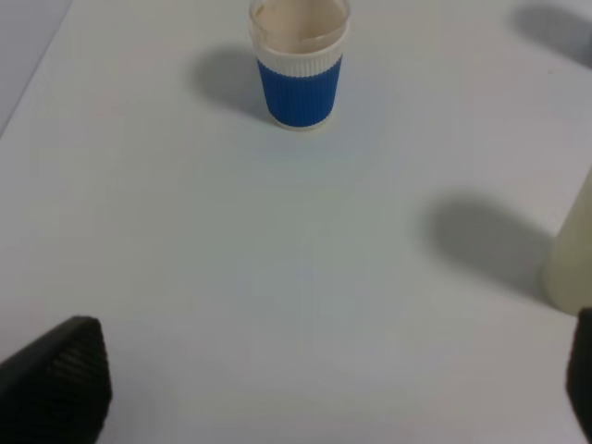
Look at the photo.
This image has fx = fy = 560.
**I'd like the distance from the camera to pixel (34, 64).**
48.8 centimetres

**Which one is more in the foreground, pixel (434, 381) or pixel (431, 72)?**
pixel (434, 381)

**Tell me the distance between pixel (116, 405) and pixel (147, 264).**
9.4 centimetres

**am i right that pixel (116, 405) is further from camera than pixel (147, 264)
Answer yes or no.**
no

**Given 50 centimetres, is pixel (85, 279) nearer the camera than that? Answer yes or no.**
yes

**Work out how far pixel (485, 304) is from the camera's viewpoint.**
35.2 centimetres

